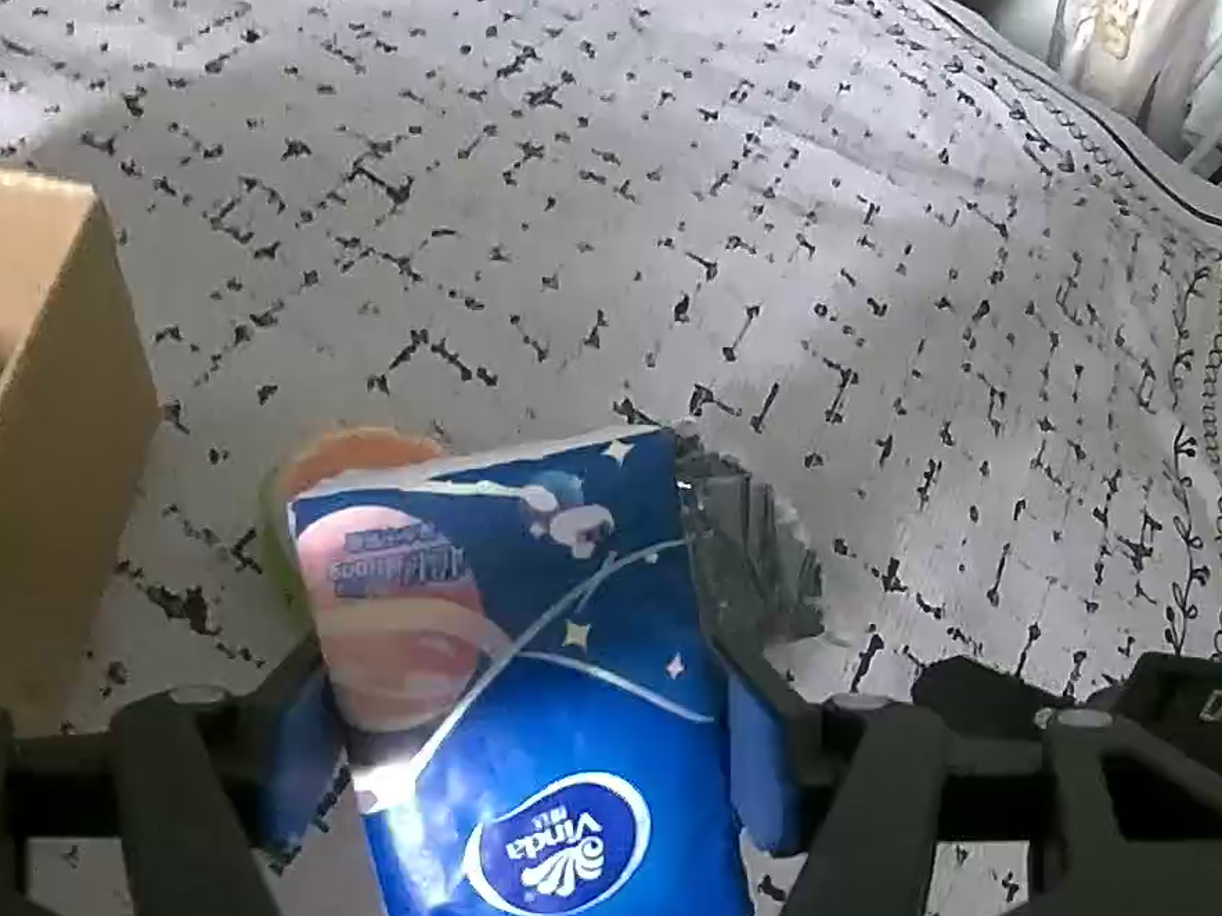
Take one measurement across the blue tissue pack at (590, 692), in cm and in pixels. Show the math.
Actual size ≈ 4.7 cm
Endpoints: (344, 733), (723, 671)
Size in pixels = √((723 − 344)² + (733 − 671)²) = 384 px
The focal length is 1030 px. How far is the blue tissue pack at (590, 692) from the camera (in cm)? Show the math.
Distance from the camera = focal length × actual size ÷ size in pixels = 1030 × 4.7 ÷ 384 = 12.6 cm
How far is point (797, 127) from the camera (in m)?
0.423
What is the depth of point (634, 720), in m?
0.123
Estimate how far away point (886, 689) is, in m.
0.272
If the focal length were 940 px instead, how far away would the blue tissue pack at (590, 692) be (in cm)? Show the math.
Distance from the camera = focal length × actual size ÷ size in pixels = 940 × 4.7 ÷ 384 = 11.5 cm
